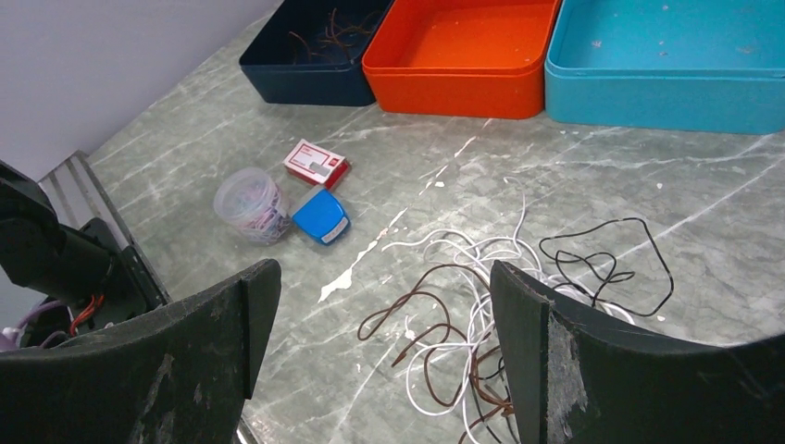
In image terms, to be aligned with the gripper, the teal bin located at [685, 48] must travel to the left.
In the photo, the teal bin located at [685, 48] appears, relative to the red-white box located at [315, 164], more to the right.
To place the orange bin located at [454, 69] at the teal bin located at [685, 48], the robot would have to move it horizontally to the right in the image.
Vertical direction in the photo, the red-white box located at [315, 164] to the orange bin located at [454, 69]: up.
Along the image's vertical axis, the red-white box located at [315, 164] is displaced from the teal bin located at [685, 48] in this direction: down.
